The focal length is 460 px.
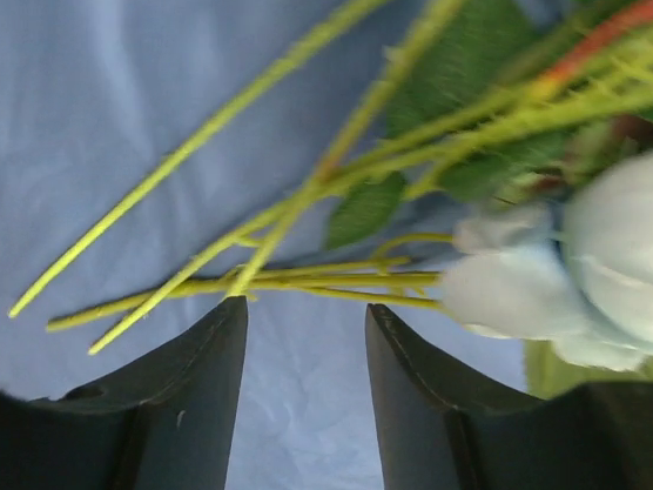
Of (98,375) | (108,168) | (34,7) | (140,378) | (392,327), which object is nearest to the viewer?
(140,378)

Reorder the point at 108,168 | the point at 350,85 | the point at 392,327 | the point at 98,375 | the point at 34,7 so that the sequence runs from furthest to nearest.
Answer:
the point at 98,375 → the point at 108,168 → the point at 34,7 → the point at 350,85 → the point at 392,327

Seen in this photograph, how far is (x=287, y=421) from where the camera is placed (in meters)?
0.259

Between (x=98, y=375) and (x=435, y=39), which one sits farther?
(x=98, y=375)

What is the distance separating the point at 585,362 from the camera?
103 millimetres

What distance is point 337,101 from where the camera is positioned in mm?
152

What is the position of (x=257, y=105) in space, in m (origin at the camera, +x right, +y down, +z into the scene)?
(-0.024, -0.049, 0.162)

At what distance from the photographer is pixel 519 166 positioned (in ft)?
0.359

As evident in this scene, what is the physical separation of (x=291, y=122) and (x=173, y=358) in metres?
0.097

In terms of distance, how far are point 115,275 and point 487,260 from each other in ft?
0.660

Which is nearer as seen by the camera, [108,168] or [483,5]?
[483,5]

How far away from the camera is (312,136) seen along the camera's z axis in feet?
0.530

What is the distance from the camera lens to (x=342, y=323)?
205mm

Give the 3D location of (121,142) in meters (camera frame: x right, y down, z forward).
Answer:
(-0.087, -0.043, 0.192)

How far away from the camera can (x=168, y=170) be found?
0.191m

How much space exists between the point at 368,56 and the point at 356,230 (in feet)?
0.174

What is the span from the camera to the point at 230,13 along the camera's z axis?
14.8 cm

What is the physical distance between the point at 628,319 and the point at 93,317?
264 mm

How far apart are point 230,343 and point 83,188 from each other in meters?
0.139

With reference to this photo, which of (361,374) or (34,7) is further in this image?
(361,374)

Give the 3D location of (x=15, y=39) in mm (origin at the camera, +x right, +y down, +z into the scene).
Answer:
(-123, -82, 179)

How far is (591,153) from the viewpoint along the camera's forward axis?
0.349 ft

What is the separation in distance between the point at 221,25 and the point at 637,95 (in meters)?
0.120
